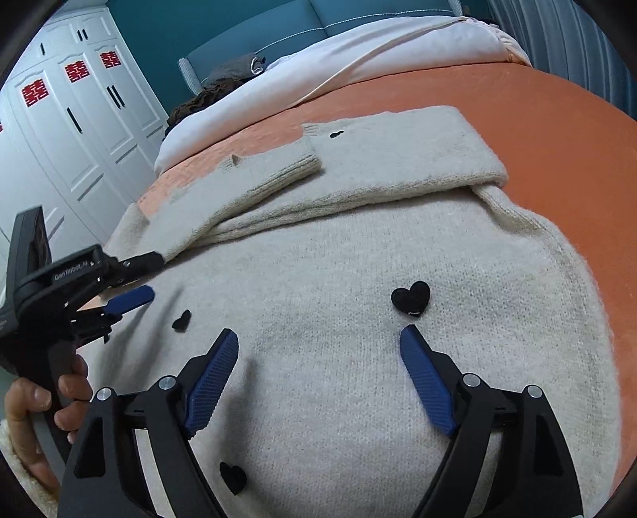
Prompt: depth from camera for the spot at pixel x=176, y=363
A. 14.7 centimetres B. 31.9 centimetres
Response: A

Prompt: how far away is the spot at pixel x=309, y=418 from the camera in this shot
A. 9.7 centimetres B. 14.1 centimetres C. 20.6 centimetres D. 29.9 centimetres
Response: A

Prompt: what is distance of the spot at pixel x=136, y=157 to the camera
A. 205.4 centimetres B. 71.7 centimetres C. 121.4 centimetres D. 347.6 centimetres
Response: C

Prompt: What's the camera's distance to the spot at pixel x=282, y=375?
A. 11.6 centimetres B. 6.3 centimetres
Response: A

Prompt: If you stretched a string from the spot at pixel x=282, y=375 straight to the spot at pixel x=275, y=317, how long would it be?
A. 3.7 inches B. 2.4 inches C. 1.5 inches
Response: C

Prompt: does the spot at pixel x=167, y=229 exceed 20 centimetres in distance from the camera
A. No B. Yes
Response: B

